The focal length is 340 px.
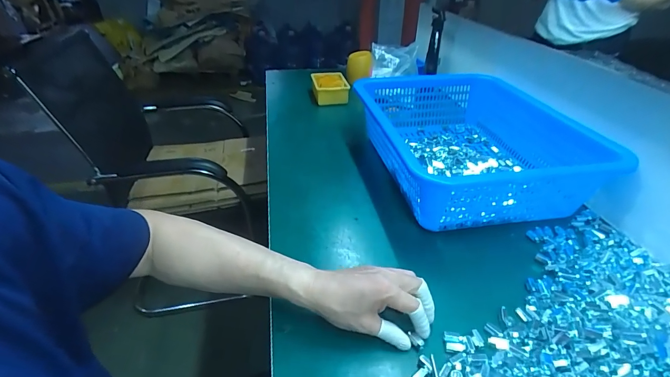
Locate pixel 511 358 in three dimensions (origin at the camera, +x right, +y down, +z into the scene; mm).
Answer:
(194, 187, 379)

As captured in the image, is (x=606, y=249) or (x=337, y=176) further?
(x=337, y=176)

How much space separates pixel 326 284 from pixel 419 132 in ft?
1.97

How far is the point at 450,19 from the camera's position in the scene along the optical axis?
1.04 meters

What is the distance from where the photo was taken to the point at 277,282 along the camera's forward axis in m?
0.39

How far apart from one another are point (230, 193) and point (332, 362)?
0.83 metres

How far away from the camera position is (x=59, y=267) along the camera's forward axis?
0.839 feet

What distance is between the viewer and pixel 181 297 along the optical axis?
133.7 centimetres

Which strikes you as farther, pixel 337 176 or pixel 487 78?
pixel 487 78

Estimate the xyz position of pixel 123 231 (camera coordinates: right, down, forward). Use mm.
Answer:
(-214, 43, 349)

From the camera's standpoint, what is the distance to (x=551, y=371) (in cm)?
35.8

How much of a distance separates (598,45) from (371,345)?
5.215 feet

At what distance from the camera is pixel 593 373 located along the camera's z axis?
1.139ft

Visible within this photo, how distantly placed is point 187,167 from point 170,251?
2.099 ft

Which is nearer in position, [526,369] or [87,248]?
[87,248]

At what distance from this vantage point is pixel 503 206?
1.828 feet

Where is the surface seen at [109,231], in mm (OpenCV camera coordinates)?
(-215, 41, 329)

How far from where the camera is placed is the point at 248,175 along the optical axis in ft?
3.94

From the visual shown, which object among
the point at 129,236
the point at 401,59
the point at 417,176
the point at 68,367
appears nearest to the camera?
the point at 68,367

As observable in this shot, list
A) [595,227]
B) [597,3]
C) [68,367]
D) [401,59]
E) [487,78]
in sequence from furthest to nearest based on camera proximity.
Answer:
[597,3] > [401,59] > [487,78] > [595,227] > [68,367]

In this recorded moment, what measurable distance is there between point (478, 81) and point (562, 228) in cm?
42.8

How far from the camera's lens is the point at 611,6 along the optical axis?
1.24 meters
